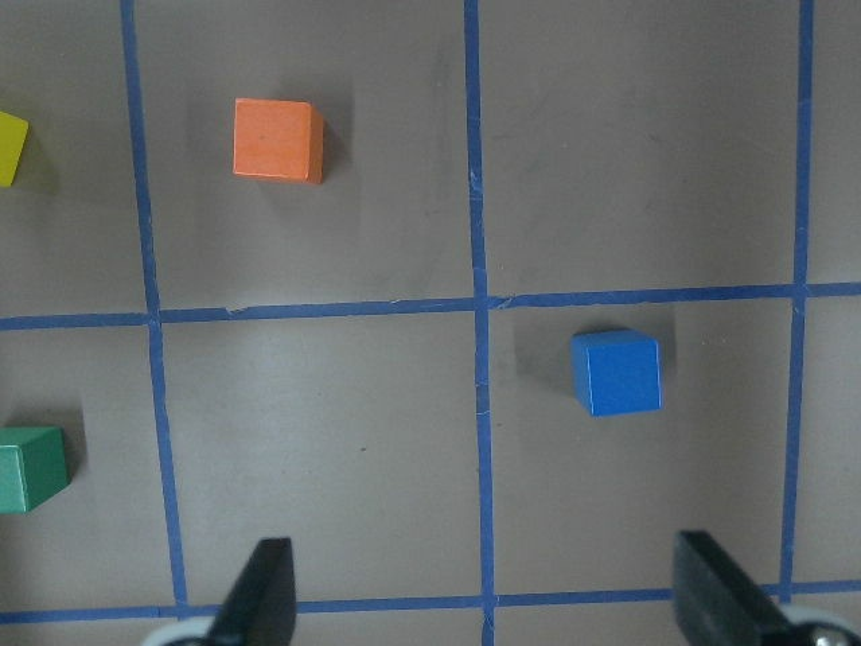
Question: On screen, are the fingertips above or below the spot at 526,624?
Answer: The fingertips appear above the spot at 526,624 in the image.

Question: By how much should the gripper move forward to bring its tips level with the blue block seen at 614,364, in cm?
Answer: 26.1 cm forward.

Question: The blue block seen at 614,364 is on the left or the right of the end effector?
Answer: Right, no doubt.

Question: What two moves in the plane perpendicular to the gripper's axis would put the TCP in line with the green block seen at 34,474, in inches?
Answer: The gripper should go 11.8 in to the left and 3.0 in down.

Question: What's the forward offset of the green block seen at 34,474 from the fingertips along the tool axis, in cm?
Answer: 28.1 cm more.

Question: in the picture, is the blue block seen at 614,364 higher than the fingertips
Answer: Yes.

